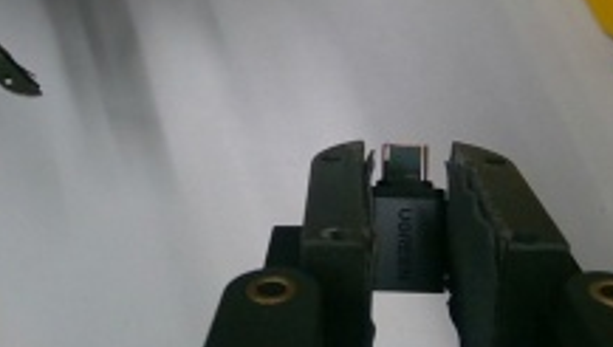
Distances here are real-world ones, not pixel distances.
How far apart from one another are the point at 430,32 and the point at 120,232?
0.167 metres

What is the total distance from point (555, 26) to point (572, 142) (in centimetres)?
5.6

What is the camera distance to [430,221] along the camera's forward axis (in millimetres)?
99

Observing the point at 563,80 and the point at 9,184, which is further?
the point at 9,184

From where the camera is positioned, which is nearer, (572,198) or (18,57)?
(572,198)

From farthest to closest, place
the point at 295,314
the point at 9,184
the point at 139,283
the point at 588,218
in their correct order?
the point at 9,184, the point at 139,283, the point at 588,218, the point at 295,314

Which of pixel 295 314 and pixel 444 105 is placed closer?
pixel 295 314

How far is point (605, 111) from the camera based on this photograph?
25.9cm

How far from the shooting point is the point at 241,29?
0.297 metres

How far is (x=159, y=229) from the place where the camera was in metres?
0.274

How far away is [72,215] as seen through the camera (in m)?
0.282

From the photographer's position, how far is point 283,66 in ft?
0.945

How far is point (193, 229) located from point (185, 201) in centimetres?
1.4

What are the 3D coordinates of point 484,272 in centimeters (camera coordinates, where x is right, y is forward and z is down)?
(2.3, 7.8, 1.3)

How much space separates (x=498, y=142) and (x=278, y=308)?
0.215 m

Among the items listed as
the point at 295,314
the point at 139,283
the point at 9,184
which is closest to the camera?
the point at 295,314

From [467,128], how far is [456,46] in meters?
0.041

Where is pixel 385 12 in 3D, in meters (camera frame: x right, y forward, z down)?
(0.038, 0.288, -0.077)

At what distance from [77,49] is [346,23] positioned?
0.132 meters

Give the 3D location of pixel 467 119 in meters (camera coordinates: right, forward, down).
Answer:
(0.072, 0.268, -0.024)

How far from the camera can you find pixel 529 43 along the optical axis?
0.895 ft

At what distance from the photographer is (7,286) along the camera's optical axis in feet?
0.910

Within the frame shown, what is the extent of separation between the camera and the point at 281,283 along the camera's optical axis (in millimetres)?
73
